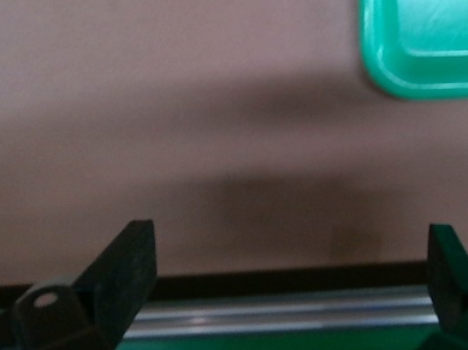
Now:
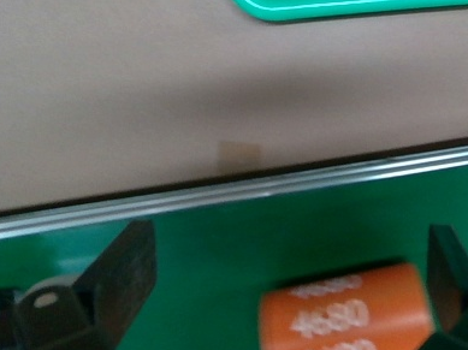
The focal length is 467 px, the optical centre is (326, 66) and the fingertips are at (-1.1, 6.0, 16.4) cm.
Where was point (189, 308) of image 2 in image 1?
out of view
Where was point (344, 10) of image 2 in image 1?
out of view
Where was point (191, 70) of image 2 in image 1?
[308, 144]
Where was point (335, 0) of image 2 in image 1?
out of view
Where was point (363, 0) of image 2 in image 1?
out of view
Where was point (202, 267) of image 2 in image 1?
out of view
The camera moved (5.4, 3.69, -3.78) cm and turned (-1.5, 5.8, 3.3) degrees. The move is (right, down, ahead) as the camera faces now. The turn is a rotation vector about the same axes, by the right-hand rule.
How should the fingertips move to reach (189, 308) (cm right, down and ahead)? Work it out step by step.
In image 1: out of view, so can't triangulate
Depth ≈ 25.0 cm
Right of the camera ≈ -7.4 cm
Down from the camera ≈ 13.1 cm
Offset = (right, down, depth) - fingertips = (-7.4, 13.1, 25.0) - (-1.1, 6.0, 16.4) = (-6.3, 7.1, 8.6) cm
Between the fingers? no
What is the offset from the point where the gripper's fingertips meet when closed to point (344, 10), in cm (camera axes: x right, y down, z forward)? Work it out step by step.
In image 1: out of view, so can't triangulate
Depth ≈ 28.0 cm
Right of the camera = (x - centre x) * depth / focal length = (344 - 326) * 28.0 / 467 = 1.1 cm
Down from the camera = (y - centre y) * depth / focal length = (10 - 66) * 28.0 / 467 = -3.4 cm
Offset = (right, down, depth) - fingertips = (1.1, -3.4, 28.0) - (-1.1, 6.0, 16.4) = (2.2, -9.4, 11.6) cm
Between the fingers? no
